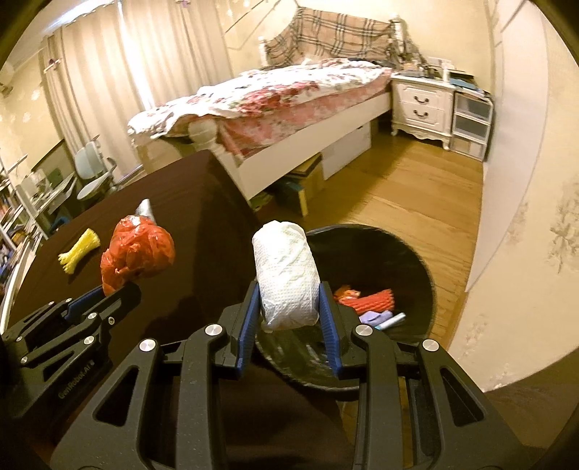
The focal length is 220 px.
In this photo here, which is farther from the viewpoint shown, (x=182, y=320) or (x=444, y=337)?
(x=444, y=337)

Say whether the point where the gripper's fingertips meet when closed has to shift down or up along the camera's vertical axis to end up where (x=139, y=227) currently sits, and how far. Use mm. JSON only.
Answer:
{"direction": "up", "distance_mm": 41}

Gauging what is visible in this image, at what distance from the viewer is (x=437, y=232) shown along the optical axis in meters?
0.877

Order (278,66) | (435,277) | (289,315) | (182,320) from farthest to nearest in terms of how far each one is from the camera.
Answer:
1. (278,66)
2. (435,277)
3. (182,320)
4. (289,315)

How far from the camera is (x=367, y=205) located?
1094 millimetres

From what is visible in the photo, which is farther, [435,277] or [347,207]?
[347,207]

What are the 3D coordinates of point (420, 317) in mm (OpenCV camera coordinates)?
(176, 114, 250)

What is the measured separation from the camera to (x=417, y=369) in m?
0.058

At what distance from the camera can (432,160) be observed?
130.3 cm

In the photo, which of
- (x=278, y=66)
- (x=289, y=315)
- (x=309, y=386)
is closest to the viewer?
(x=289, y=315)

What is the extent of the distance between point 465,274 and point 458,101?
133.0 centimetres

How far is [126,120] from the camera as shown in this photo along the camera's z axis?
1.892 meters

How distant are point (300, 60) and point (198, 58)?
4.648 ft

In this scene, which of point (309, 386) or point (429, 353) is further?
point (309, 386)

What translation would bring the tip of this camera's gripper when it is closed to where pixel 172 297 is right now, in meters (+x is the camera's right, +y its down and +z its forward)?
(-0.108, 0.022, 0.047)

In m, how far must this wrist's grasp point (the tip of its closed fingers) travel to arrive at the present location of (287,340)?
0.198

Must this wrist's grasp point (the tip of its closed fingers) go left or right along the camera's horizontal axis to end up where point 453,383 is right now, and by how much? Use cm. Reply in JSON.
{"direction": "right", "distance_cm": 5.1}

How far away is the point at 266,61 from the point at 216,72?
0.752 metres

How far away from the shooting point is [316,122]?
0.974 meters

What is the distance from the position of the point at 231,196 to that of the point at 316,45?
2.324 metres

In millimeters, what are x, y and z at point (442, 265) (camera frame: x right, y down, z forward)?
(619, 129, 754)

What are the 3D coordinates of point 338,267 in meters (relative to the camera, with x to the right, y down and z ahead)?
(0.085, 0.060, 0.391)

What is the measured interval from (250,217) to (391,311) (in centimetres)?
37.0

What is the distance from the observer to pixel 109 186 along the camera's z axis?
181.4cm

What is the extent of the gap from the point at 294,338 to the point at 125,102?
9.893 ft

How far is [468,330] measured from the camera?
391 mm

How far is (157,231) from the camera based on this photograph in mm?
134
